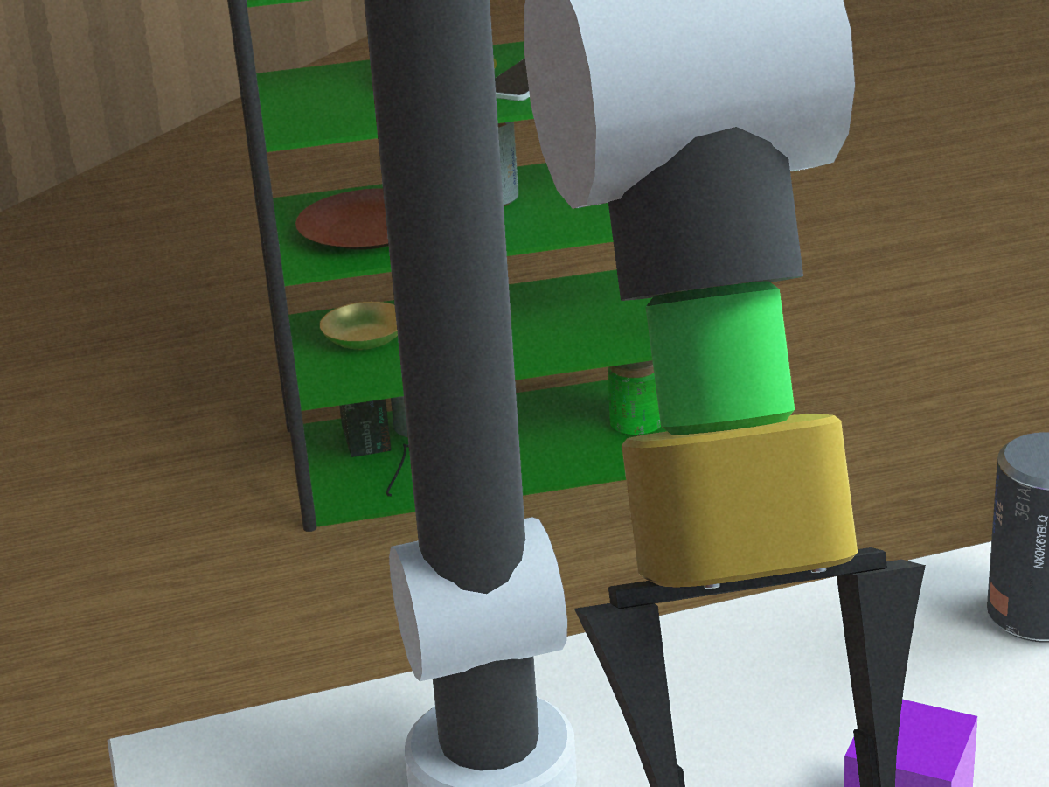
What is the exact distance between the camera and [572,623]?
2467 mm

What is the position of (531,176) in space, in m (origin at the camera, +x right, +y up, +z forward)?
(0.011, 0.318, 2.785)

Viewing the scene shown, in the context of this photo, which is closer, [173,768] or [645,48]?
[645,48]

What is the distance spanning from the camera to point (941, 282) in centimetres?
327.3

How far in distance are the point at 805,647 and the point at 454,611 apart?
0.304m

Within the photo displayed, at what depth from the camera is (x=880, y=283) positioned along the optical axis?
3.281 m

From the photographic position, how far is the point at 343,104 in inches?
100.29

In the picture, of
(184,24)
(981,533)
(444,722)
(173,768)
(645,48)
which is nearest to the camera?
(645,48)

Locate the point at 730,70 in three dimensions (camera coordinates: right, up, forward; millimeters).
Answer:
(61, 96, 565)

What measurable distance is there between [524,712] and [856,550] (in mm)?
519

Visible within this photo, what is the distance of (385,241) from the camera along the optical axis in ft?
8.537

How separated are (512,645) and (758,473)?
487 millimetres

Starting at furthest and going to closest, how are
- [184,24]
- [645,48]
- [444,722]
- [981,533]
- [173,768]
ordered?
[184,24], [981,533], [173,768], [444,722], [645,48]

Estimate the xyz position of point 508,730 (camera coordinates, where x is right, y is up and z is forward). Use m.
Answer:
(-0.009, -0.191, 1.078)

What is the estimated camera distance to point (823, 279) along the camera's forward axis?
10.857 ft

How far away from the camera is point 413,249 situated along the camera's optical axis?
3.053 ft

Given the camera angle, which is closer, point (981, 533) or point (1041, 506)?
point (1041, 506)

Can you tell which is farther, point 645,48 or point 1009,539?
point 1009,539

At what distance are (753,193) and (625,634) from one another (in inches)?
5.53

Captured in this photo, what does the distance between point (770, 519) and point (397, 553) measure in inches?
19.36

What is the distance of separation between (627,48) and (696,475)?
12.8 centimetres

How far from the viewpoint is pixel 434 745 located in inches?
43.69

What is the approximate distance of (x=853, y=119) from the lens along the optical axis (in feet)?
12.998
